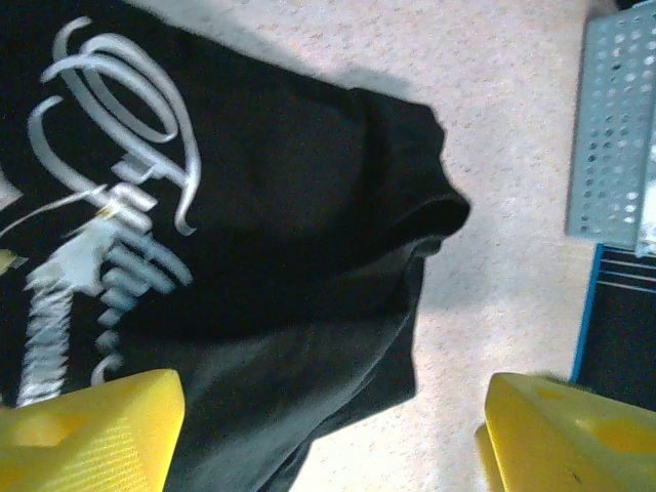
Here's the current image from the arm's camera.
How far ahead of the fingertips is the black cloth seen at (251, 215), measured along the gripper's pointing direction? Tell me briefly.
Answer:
Roughly 12.3 cm ahead of the tips.
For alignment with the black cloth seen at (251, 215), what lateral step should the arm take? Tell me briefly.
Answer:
About 4.3 cm to the left.
